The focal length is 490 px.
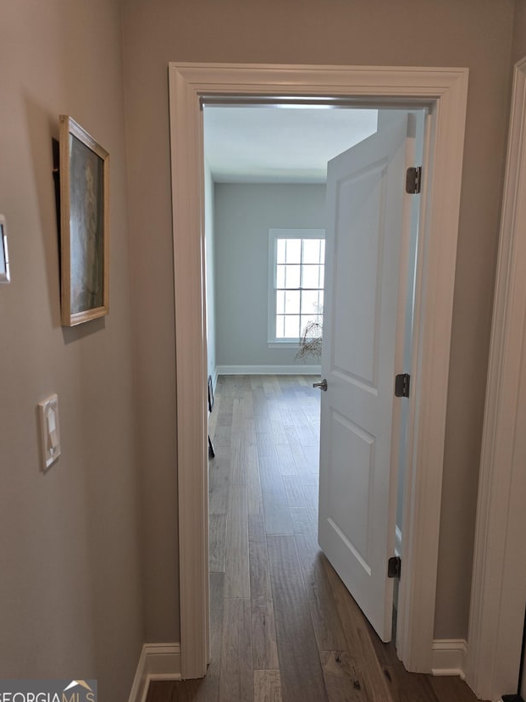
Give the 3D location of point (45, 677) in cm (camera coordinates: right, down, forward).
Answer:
(-41, 61, 90)

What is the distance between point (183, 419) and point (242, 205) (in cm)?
579

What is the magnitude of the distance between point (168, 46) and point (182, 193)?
451 millimetres

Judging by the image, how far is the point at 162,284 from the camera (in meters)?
1.66

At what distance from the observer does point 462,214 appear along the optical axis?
1667mm

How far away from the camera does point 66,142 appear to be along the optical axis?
0.94 meters

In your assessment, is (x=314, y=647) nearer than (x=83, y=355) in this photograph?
No

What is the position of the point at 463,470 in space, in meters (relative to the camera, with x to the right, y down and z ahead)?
(0.74, 0.44, 1.80)

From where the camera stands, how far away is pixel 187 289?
1646mm

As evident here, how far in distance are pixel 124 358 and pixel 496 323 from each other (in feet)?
4.11

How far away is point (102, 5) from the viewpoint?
4.35 feet

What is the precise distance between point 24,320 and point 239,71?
115cm

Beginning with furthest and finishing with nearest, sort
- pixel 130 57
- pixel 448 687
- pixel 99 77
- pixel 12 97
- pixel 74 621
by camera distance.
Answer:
1. pixel 448 687
2. pixel 130 57
3. pixel 99 77
4. pixel 74 621
5. pixel 12 97

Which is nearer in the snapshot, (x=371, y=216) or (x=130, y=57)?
(x=130, y=57)

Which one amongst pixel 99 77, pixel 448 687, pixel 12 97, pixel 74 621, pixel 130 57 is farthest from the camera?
pixel 448 687

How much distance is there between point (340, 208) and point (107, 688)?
2070mm

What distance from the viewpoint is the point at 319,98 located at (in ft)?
5.23

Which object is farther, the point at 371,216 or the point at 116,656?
the point at 371,216

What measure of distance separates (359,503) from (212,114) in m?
2.98

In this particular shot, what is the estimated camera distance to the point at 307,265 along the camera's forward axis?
722cm

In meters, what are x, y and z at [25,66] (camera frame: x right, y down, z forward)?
(-0.40, -0.48, 0.82)

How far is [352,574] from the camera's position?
228cm

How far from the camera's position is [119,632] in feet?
4.84
